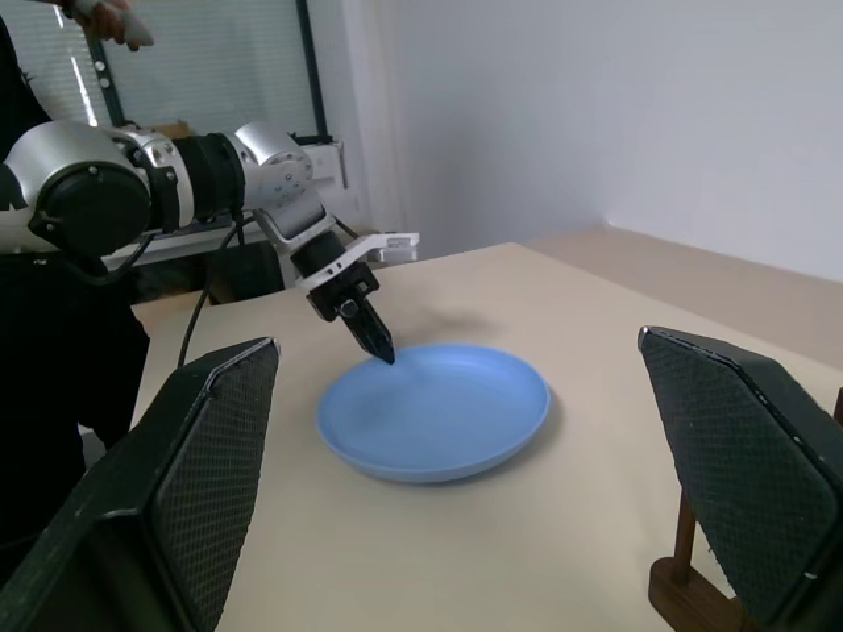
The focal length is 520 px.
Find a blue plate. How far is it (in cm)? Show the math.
Pixel: (443, 415)
Edges: (318, 425), (548, 402)
Size in pixels = sqrt((548 - 318)**2 + (425 - 402)**2) = 231 px
Actual size ~ 18.2 cm
Distance from the camera = focal length * actual size / size in pixels = 520 * 18.2 / 231 = 41.0 cm
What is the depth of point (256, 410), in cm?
8.6
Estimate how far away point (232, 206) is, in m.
0.404
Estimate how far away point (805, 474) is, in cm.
6.0
